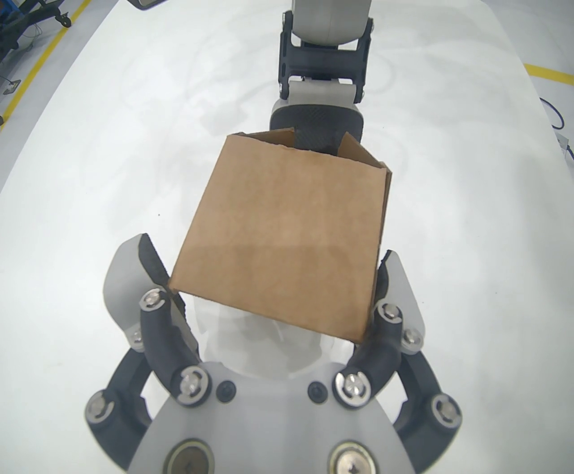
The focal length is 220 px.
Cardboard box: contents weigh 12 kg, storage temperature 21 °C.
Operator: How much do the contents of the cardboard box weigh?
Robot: The contents of the cardboard box weigh 12 kg.
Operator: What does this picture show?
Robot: It shows a three-fingered robotic gripper around a brown cardboard box over a white surface.
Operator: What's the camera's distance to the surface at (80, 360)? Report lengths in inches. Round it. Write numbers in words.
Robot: Six inches.
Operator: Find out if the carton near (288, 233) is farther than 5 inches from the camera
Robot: No.
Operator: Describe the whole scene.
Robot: A grey and black robotic gripper with three visible fingers surrounds a plain brown cardboard box with open flaps. Below is a white, slightly shiny surface, with yellow lines on the grey floor at either side. Part of a dark wheeled base is visible in the top left corner, and a dark cable lies at the right edge.
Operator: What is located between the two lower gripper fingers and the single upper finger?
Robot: A brown cardboard box is between the gripper fingers.
